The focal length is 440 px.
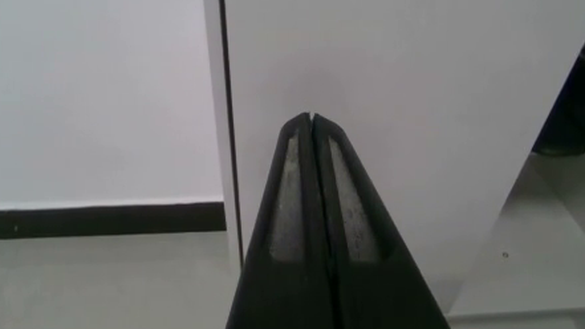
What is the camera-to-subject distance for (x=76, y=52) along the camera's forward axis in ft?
1.829

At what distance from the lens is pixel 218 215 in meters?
0.769

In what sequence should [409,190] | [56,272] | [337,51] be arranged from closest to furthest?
[337,51]
[409,190]
[56,272]

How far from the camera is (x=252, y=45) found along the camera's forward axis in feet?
0.871

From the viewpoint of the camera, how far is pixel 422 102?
0.316m

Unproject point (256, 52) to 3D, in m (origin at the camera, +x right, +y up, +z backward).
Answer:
(-0.022, 0.070, -0.269)

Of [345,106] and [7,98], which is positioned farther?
[7,98]

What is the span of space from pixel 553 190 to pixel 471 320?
0.799ft

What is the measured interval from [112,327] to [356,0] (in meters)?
0.631

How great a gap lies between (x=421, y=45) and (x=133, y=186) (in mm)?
577

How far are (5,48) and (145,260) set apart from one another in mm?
396

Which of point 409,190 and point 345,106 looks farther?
point 409,190

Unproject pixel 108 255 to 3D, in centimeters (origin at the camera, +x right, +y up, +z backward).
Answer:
(-32.1, -15.8, -76.0)

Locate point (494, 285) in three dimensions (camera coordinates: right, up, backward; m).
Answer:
(0.266, -0.160, -0.593)

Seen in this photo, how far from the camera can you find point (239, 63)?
272 mm

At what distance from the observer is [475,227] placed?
0.431 m

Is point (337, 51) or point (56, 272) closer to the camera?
point (337, 51)

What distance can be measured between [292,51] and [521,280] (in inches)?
19.71

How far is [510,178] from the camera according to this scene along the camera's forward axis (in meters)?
0.387

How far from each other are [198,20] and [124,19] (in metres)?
0.093

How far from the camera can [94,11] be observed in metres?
0.523

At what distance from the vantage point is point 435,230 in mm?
426

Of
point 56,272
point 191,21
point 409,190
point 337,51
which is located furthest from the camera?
point 56,272
